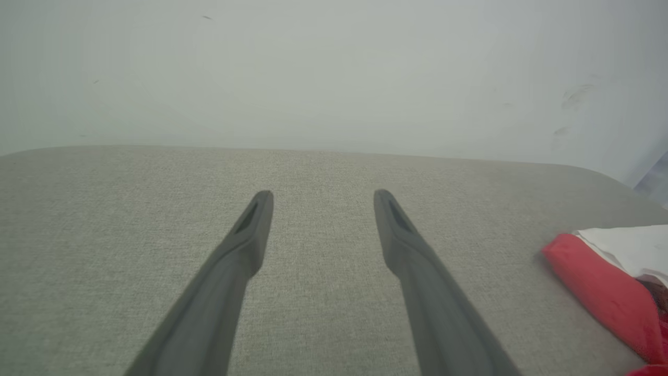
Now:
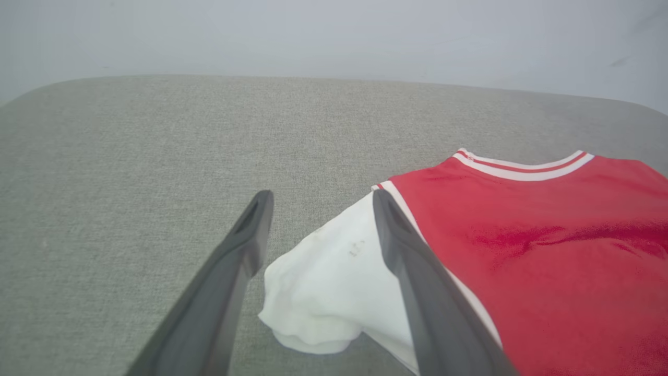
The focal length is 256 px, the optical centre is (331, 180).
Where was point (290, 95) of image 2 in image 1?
[249, 166]
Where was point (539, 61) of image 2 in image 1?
[488, 133]
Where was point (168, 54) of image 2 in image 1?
[145, 125]
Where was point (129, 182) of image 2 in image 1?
[68, 251]
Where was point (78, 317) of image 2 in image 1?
out of view
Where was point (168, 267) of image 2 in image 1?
[85, 343]
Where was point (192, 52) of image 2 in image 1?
[168, 124]
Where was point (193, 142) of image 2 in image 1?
[142, 211]
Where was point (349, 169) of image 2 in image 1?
[292, 238]
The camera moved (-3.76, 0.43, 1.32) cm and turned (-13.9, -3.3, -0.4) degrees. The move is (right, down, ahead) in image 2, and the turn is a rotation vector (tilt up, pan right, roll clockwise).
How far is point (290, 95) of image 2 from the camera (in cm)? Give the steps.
Match in image 1: (249, 166)
Lens distortion: small
With the camera's turn undone = (249, 166) rotated by (13.9, 3.3, 0.4) degrees = (262, 102)
Disparity in x = 262 − 290 = -28 px
Pixels from centre = 262 − 331 = -69 px
Depth = (focal length × move right − pixels from centre × move ahead) / disparity = (256 × (-3.76) − (-69) × 1.32) / (-28) = (-962.56 − (-91.08)) / (-28) = -871.48 / (-28) = 31.1 cm
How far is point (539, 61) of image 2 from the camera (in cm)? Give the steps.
Match in image 1: (488, 133)
Lens distortion: too large to triangulate
Depth ≈ 53.8 cm
